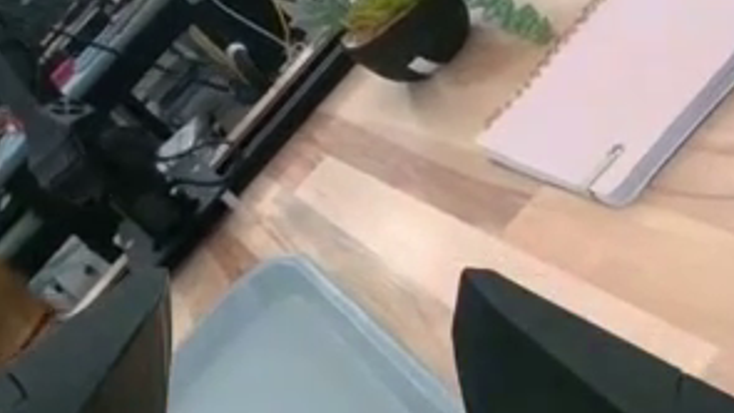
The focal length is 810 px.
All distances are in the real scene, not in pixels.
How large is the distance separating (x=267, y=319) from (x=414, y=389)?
7.71 inches

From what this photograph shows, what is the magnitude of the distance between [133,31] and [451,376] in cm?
91.3

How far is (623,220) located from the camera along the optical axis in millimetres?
381

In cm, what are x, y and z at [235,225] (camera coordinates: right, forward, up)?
(-12.0, 72.1, -1.7)

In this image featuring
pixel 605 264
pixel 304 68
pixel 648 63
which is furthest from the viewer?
pixel 304 68

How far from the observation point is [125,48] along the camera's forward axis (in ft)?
3.724

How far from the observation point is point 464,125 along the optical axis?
1.796 ft

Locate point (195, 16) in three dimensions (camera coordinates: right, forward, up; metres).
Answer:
(-0.266, 1.220, 0.295)

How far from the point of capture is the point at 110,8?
1467 millimetres

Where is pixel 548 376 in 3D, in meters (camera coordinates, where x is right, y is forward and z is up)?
(0.017, 0.082, -0.016)

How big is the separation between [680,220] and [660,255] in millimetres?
18

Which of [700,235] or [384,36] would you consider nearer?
[700,235]

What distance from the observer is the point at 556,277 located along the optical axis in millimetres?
387

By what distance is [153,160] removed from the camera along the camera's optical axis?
747 mm

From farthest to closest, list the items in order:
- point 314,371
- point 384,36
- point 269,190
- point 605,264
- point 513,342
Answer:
point 269,190, point 384,36, point 314,371, point 605,264, point 513,342

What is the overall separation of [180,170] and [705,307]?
0.590 m

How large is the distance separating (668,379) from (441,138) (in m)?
0.483

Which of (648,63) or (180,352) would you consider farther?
(180,352)

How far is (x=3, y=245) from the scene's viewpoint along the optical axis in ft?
3.725

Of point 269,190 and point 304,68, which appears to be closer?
point 269,190

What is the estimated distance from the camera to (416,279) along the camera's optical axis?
0.462 meters

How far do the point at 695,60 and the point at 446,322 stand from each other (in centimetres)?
17.0

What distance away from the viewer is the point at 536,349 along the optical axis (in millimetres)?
85
